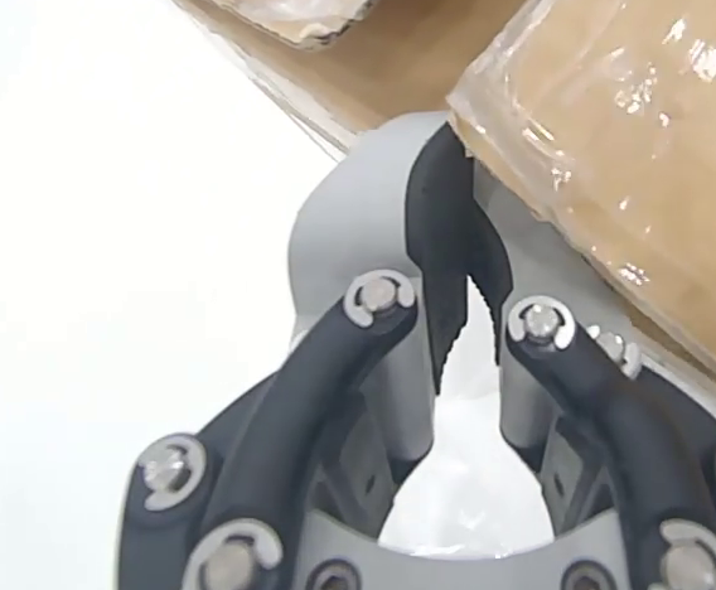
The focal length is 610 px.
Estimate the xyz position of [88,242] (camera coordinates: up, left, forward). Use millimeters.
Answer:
(31, 154, 375)

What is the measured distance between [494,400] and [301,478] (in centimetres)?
21.8

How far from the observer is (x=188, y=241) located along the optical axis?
0.352m

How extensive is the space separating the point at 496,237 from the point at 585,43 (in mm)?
36

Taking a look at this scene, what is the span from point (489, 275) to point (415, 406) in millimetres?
26

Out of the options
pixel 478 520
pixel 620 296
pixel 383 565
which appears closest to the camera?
pixel 383 565

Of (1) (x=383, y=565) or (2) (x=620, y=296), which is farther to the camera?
(2) (x=620, y=296)

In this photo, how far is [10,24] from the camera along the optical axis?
17.33 inches

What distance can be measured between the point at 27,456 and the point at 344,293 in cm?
32.2

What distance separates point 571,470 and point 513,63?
2.36 inches

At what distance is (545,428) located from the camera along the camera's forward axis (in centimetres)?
8.6

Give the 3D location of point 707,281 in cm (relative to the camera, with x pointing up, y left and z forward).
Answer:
(0.1, -5.3, 8.6)

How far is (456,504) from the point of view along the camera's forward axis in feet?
0.921

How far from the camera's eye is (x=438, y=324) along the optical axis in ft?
0.340

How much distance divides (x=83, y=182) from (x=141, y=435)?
0.156m

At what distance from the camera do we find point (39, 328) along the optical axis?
0.374 metres

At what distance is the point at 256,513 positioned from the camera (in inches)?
2.87

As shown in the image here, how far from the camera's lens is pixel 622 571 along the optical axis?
64 mm

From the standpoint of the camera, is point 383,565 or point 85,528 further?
point 85,528

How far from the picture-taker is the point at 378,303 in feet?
0.290

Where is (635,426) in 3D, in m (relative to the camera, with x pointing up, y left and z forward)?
(-0.016, -0.033, 0.072)

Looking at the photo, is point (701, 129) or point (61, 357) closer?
point (701, 129)

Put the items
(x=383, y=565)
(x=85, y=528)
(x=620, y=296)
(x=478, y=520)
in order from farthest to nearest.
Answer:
1. (x=85, y=528)
2. (x=478, y=520)
3. (x=620, y=296)
4. (x=383, y=565)
